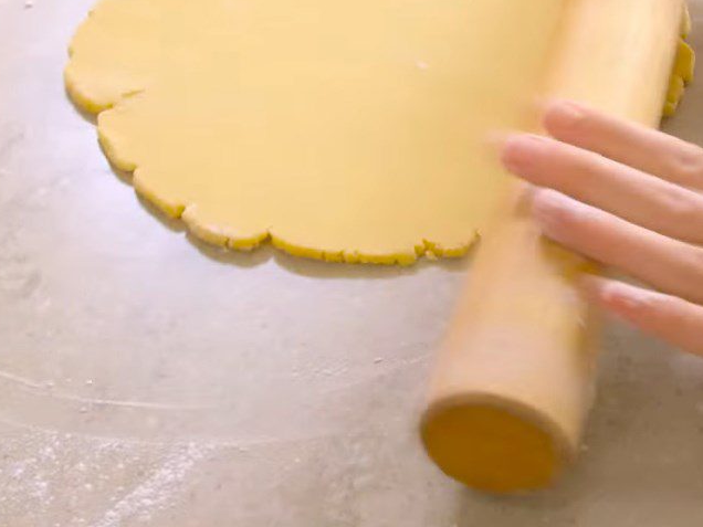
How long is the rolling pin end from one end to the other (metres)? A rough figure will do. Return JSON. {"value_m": 0.05}
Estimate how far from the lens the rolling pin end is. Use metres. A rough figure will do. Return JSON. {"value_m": 0.59}
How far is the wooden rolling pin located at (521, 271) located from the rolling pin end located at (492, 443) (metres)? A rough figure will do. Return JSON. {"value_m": 0.06}
